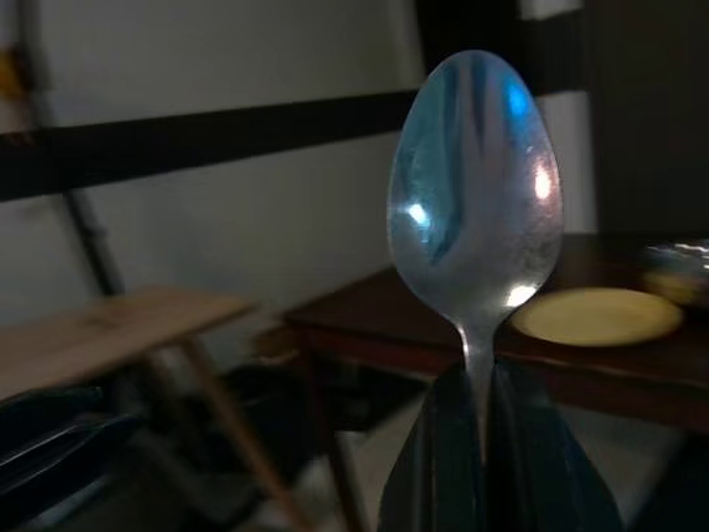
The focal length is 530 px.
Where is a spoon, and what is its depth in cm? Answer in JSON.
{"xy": [474, 186], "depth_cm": 11.4}
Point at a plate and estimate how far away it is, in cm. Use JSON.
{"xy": [636, 319], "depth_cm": 73.2}
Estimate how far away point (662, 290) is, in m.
0.77
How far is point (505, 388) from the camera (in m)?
0.09
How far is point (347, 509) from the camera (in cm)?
107.7
